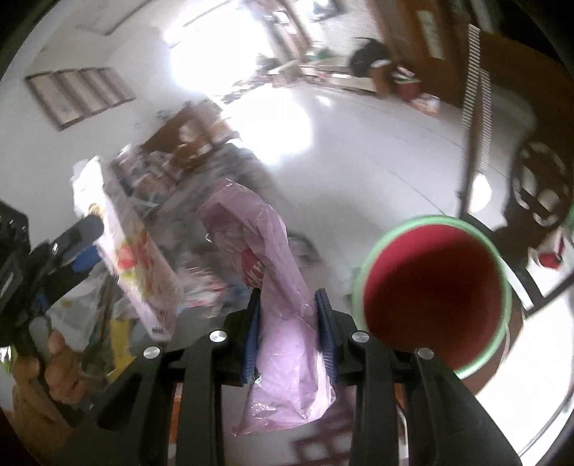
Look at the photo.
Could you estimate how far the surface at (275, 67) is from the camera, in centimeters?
approximately 368.0cm

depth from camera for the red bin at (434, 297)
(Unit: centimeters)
approximately 37.3cm

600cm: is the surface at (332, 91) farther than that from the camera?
no

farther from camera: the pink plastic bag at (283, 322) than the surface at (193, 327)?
no

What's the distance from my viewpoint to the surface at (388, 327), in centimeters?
approximately 38.6cm

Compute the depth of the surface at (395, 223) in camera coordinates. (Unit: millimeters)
approximately 1064mm

